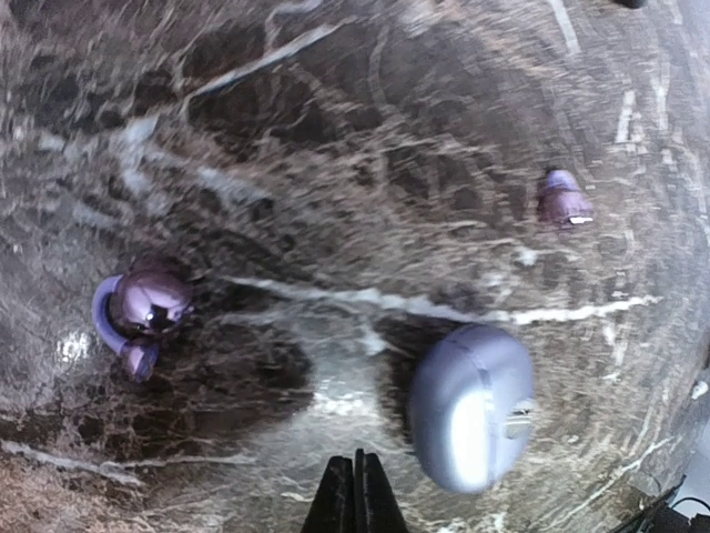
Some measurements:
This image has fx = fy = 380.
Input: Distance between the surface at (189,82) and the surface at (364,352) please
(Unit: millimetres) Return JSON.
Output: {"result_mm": 91}
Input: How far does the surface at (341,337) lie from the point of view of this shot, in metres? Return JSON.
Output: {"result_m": 0.111}
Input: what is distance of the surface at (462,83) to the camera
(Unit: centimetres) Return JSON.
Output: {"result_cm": 11.3}
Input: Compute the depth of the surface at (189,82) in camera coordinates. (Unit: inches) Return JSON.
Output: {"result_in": 3.3}
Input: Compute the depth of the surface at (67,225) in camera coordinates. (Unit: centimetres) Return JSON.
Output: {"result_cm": 7.7}
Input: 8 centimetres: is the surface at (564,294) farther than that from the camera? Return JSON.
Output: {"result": true}
